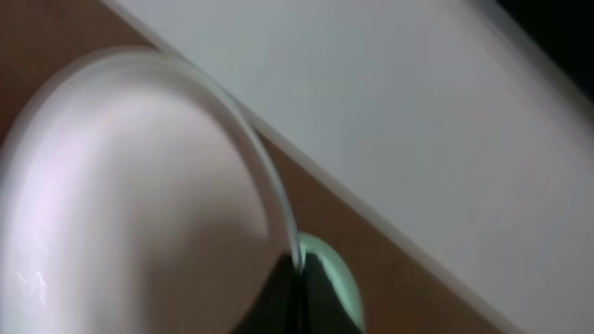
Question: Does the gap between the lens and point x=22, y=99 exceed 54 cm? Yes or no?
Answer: no

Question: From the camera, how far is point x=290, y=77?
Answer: 51.3 cm

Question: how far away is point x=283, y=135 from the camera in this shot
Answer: 57.0 cm

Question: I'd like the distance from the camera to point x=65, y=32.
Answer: 46.6 cm

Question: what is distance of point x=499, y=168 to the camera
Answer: 51.1 cm

